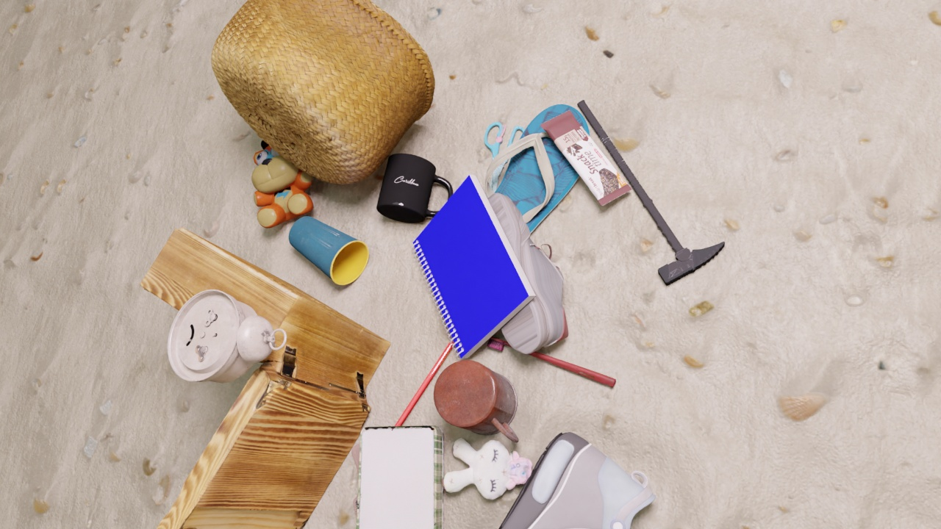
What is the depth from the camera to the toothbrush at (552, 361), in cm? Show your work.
Edge pixels: (488, 341), (615, 383)
Actual span across the line of sight ≈ 18.8 cm
Apparent span = √((615 − 488)² + (383 − 341)²) = 134 px
Focal length ≈ 670 px
Distance from the camera = focal length × actual span / apparent span = 670 × 18.8 / 134 = 94.0 cm
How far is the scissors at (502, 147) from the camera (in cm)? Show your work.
Edge pixels: (519, 125), (489, 189)
Actual span across the line of sight ≈ 11.1 cm
Apparent span = √((519 − 489)² + (189 − 125)²) = 71 px
Distance from the camera = focal length × actual span / apparent span = 670 × 11.1 / 71 = 104.7 cm
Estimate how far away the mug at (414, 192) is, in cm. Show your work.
Edge pixels: (380, 190), (453, 190)
Actual span across the line of sight ≈ 11.6 cm
Apparent span = 453 − 380 = 73 px
Distance from the camera = focal length × actual span / apparent span = 670 × 11.6 / 73 = 106.5 cm
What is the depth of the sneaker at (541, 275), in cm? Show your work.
Edge pixels: (508, 197), (525, 353)
Actual span across the line of sight ≈ 22.4 cm
Apparent span = √((525 − 508)² + (353 − 197)²) = 157 px
Distance from the camera = focal length × actual span / apparent span = 670 × 22.4 / 157 = 95.6 cm
